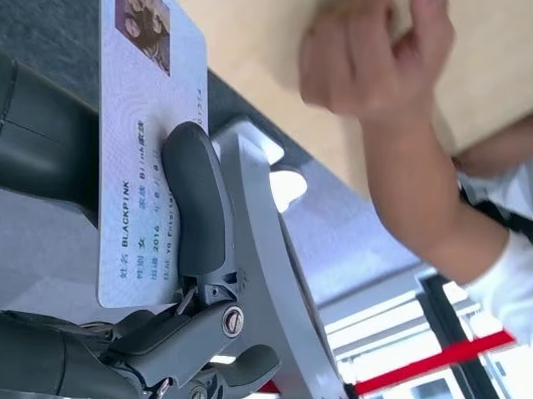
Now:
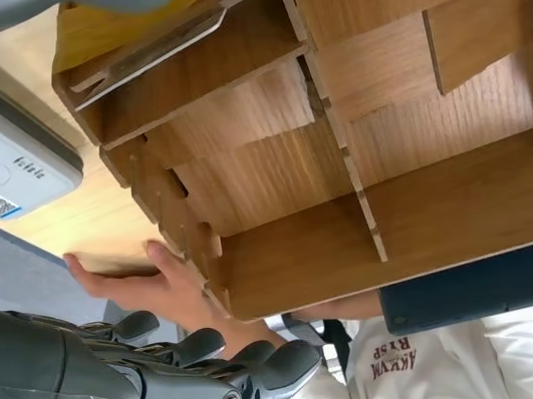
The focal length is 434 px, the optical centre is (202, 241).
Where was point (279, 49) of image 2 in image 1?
out of view
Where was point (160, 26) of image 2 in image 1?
out of view
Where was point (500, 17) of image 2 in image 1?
out of view
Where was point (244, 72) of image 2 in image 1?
out of view
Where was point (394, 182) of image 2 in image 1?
out of view
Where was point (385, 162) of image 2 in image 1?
out of view
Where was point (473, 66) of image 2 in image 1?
out of view
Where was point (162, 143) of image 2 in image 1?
out of view
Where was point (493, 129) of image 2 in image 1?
out of view
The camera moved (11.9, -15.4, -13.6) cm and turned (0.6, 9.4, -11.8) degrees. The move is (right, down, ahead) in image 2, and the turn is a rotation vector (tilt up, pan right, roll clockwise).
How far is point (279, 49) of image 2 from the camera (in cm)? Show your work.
In image 1: out of view, so can't triangulate
Depth ≈ 17.2 cm
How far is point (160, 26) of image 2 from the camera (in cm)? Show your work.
In image 1: out of view, so can't triangulate
Depth ≈ 17.3 cm
